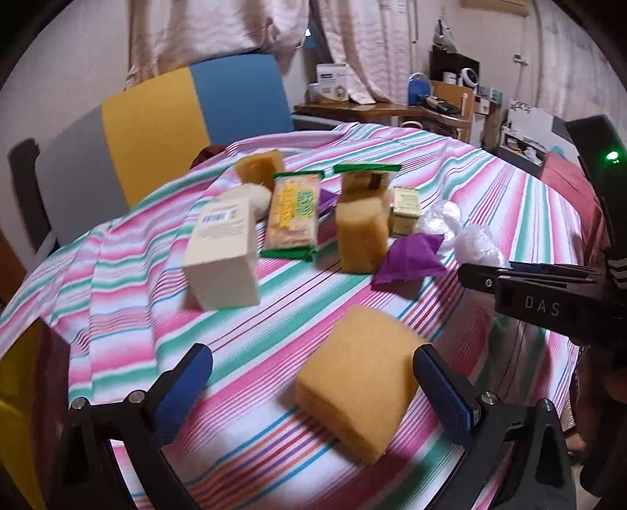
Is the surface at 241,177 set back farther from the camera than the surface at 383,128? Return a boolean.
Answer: False
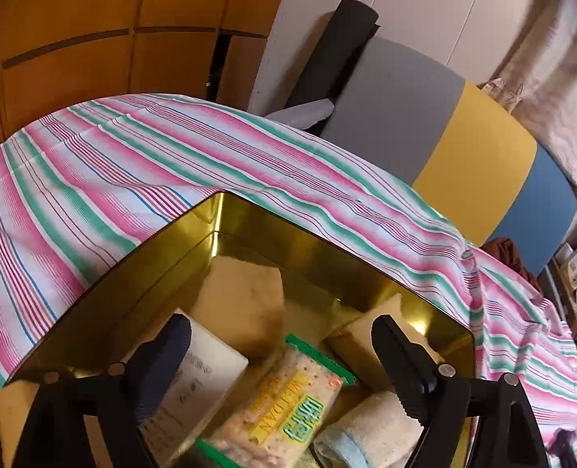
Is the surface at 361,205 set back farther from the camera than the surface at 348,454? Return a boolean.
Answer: True
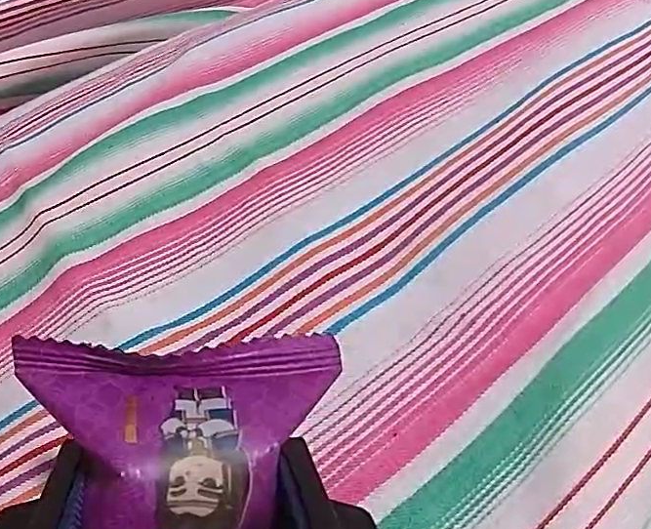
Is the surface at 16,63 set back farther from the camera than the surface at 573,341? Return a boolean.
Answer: True
